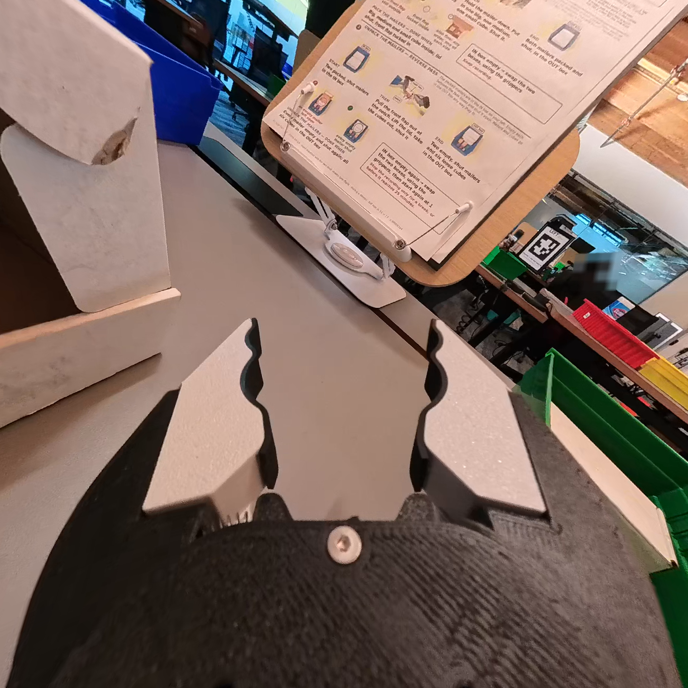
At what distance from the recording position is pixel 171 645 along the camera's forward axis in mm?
39

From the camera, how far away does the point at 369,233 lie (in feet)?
1.130

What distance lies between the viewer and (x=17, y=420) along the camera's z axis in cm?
13.2

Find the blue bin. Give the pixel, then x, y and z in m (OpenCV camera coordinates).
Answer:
(178, 93), at (-0.233, -0.353, 0.407)

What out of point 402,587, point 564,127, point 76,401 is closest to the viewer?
point 402,587

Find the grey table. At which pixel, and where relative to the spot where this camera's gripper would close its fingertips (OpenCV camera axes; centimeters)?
(335,372), offset (-0.8, 4.2, 12.3)

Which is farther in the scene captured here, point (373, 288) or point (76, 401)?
point (373, 288)

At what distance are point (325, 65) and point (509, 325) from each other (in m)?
3.931

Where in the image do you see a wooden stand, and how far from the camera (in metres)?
(535, 187), 0.317 metres

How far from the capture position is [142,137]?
0.333 feet

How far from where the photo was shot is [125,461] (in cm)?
6.7

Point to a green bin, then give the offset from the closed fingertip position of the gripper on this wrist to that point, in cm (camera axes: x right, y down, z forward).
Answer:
(603, 431), offset (33.0, 12.6, 21.5)

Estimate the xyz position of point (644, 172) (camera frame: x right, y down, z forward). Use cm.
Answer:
(511.3, -290.9, 490.7)

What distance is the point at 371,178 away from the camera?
1.128 ft

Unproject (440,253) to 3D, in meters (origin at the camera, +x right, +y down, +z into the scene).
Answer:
(0.109, -0.103, 0.327)

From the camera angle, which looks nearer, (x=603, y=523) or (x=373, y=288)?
(x=603, y=523)

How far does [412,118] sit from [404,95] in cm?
3.2

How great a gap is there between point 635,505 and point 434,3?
23.52 inches

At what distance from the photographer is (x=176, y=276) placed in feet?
0.826

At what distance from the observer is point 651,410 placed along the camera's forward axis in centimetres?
134.6

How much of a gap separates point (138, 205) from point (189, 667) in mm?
140

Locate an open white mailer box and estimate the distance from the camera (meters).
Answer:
(74, 342), 0.127 meters
